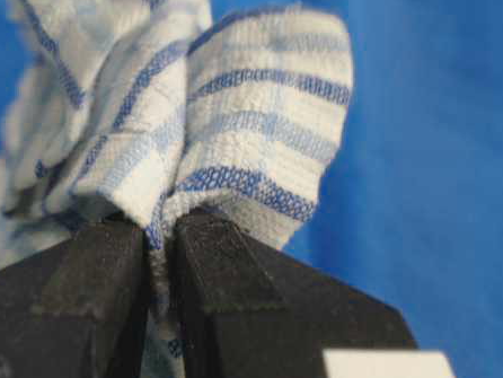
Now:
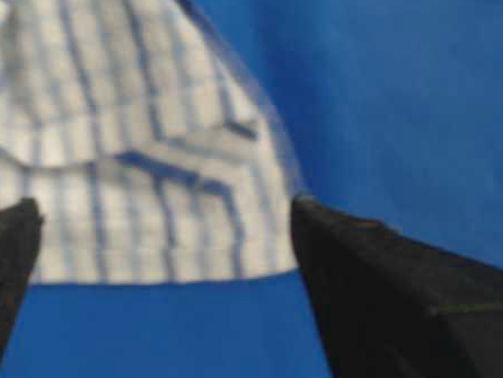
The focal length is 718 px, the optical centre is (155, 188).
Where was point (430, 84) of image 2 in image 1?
[441, 224]
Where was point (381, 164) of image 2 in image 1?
[395, 284]
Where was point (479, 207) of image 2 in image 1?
[473, 333]
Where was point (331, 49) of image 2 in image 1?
[363, 183]
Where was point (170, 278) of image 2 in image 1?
hidden
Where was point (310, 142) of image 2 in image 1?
[338, 257]
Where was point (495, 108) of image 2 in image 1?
[493, 253]
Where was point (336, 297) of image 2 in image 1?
on the gripper
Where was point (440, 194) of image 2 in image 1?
[441, 317]
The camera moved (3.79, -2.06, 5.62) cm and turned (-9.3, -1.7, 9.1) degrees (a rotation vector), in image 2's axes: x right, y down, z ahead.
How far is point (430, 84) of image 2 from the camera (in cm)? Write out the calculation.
In image 1: (441, 224)
Lens distortion: small
Without the rotation = (441, 224) rotated by (9.3, 1.7, -9.1) degrees = (462, 59)
Parallax in x = 462 - 430 = 32 px
Pixels from centre = 462 - 155 = 307 px
Depth = (focal length * move right - pixels from centre * move ahead) / parallax = (718 * 3.79 - 307 * 5.62) / 32 = (2721.22 - 1725.34) / 32 = 995.88 / 32 = 31.1 cm
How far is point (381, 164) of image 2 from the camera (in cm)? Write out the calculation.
In image 1: (395, 284)
Lens distortion: small
Without the rotation = (395, 284) rotated by (9.3, 1.7, -9.1) degrees = (421, 127)
Parallax in x = 421 - 381 = 40 px
Pixels from centre = 421 - 155 = 266 px
Depth = (focal length * move right - pixels from centre * move ahead) / parallax = (718 * 3.79 - 266 * 5.62) / 40 = (2721.22 - 1494.92) / 40 = 1226.3 / 40 = 30.7 cm
